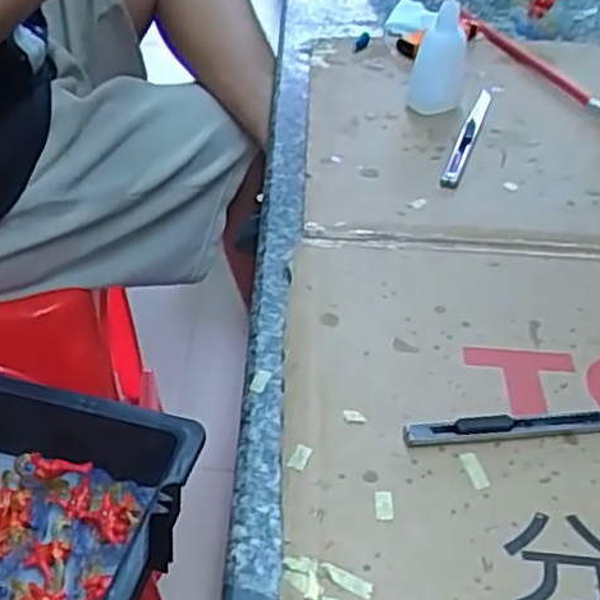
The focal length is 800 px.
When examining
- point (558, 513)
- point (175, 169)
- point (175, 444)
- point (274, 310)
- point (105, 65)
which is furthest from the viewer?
point (105, 65)

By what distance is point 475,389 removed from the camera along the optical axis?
1.375 feet

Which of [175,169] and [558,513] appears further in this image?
[175,169]

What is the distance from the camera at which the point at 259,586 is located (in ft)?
1.08

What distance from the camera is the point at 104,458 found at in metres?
0.62

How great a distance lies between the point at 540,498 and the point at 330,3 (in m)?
0.69

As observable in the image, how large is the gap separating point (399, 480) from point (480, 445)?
4.5cm

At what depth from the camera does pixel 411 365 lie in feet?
1.43

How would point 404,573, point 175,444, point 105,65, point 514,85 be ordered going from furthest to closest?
point 105,65 > point 514,85 > point 175,444 > point 404,573

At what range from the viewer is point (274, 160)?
2.061 feet

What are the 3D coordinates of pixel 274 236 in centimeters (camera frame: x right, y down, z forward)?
(-1.8, -4.1, 54.0)

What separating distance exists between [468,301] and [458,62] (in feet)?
0.83

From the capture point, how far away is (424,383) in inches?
16.62

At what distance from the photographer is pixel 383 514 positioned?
356 millimetres

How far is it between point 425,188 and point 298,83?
218 millimetres

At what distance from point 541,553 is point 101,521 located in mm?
365

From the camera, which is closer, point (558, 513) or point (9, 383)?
point (558, 513)

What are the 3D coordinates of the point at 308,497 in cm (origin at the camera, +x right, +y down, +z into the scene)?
(0.4, 9.1, 36.3)

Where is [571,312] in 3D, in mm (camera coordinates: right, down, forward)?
(152, 9, 475)

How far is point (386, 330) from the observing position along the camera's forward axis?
454 millimetres

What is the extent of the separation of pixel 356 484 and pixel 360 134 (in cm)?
35.3

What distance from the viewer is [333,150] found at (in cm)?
62.2

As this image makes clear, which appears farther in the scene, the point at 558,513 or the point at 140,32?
the point at 140,32
